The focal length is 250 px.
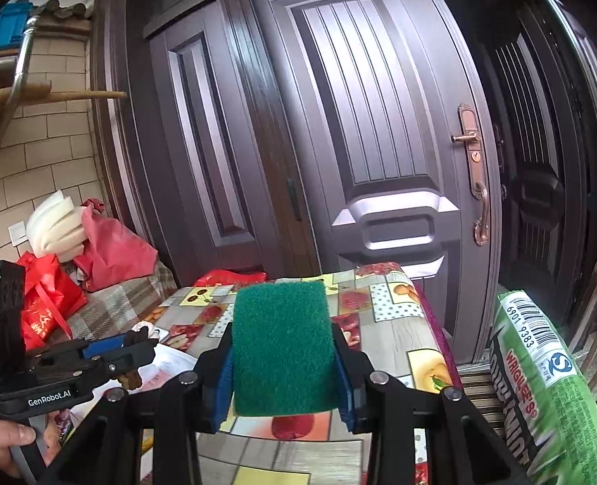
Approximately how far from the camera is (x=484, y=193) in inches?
29.72

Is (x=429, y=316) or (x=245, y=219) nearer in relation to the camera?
(x=429, y=316)

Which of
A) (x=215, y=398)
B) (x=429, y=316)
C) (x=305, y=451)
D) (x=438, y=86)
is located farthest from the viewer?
(x=438, y=86)

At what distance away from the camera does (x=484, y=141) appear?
71.2cm

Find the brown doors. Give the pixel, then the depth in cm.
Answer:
[369, 129], 83.7 cm

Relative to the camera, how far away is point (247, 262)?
1.125 meters

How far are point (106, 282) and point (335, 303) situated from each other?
789mm

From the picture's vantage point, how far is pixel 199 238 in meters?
1.141

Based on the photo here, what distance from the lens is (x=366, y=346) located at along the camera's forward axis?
17.61 inches

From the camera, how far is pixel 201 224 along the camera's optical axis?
111.8 centimetres

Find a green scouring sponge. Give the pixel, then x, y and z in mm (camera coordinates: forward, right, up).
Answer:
(282, 348), at (91, -6, -40)

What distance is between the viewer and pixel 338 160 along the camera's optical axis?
2.977 feet

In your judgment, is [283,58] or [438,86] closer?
[438,86]

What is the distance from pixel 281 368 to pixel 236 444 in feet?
1.102

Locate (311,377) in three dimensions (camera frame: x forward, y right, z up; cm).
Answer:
(8.3, 0.5, -4.9)

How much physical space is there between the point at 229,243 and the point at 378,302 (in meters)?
0.751

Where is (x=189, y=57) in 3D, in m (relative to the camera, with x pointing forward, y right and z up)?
(0.857, -0.477, 0.867)

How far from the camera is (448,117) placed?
742 mm

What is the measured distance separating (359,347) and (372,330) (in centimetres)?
5.3
